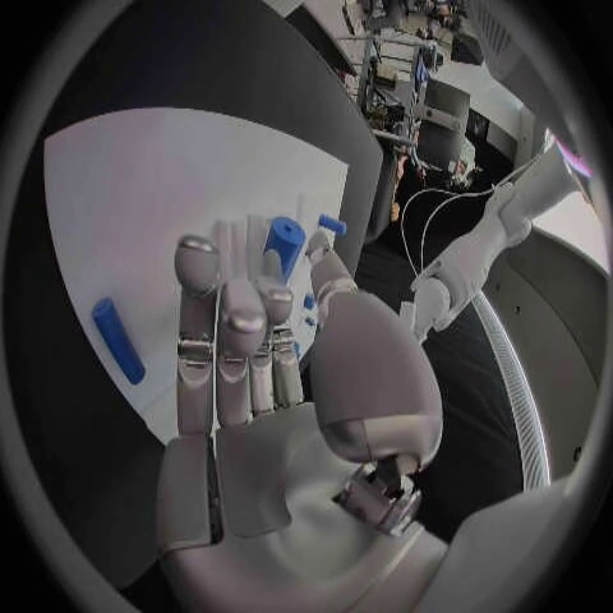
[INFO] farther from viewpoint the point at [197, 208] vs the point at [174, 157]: the point at [197, 208]
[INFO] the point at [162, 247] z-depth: 8.7 cm
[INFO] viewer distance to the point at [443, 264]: 29.1 cm
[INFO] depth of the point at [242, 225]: 13.9 cm
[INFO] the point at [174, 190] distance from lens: 8.0 cm
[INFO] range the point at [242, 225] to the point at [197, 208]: 4.5 cm
